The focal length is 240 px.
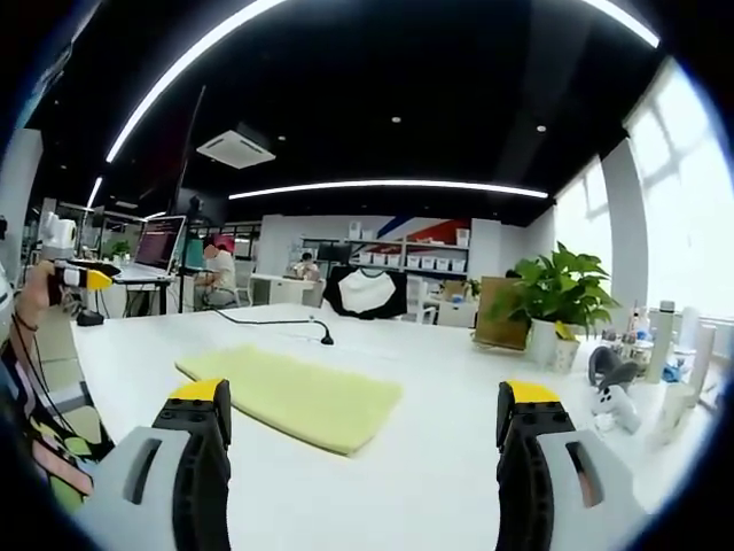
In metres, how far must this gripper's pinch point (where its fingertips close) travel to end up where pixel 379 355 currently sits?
0.520

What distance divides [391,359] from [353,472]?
0.406 meters

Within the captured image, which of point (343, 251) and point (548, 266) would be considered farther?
point (343, 251)

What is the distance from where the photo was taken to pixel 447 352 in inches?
26.45

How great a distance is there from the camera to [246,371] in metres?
0.384

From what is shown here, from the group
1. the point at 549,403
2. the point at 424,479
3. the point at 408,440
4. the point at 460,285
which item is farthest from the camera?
the point at 460,285

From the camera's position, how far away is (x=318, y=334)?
767mm

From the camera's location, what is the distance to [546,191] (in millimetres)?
3062

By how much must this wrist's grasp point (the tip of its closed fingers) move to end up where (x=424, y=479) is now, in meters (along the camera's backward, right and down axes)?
(-0.051, 0.051, 0.157)

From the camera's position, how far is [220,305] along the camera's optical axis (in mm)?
2237

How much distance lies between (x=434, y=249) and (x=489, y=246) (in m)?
1.260

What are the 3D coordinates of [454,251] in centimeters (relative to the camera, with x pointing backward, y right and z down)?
(-497.8, 194.9, -49.6)

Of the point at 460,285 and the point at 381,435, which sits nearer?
the point at 381,435

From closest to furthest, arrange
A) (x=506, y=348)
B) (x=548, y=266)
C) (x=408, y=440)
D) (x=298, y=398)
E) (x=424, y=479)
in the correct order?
(x=424, y=479), (x=408, y=440), (x=298, y=398), (x=548, y=266), (x=506, y=348)

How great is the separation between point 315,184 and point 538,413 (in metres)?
4.526

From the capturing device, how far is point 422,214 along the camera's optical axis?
5.370m

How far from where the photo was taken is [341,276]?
1413 millimetres

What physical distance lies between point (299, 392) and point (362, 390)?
0.359 ft

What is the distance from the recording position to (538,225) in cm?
392.7

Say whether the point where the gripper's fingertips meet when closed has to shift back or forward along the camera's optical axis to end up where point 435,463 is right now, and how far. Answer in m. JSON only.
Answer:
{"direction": "forward", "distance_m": 0.077}

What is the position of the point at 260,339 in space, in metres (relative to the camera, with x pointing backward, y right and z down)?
(-0.612, -0.287, 0.178)

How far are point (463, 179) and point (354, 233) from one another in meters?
2.799

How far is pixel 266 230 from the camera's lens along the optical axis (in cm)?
605.0

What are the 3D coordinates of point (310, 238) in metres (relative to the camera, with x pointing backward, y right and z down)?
(-5.747, -1.319, -0.892)

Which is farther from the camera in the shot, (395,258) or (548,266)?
(395,258)

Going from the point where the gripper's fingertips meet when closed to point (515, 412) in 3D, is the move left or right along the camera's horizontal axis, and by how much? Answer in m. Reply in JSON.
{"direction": "right", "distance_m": 0.050}

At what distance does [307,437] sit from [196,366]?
263mm
